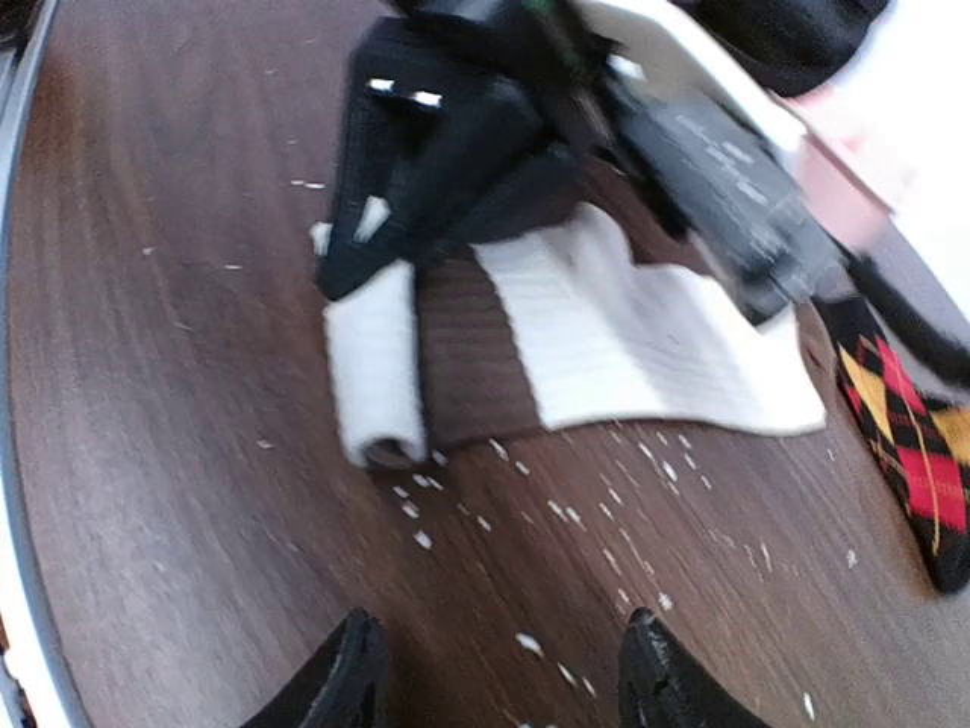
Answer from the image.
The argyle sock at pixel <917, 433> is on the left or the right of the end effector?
Right for the argyle sock at pixel <917, 433>.

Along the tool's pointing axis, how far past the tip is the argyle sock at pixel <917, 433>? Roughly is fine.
Approx. 12 cm.

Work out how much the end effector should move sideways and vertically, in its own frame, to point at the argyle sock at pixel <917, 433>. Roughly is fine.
The gripper should go 23 cm to the right and 3 cm down.

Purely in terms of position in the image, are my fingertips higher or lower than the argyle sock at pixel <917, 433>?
In the image, the fingertips appear lower than the argyle sock at pixel <917, 433>.

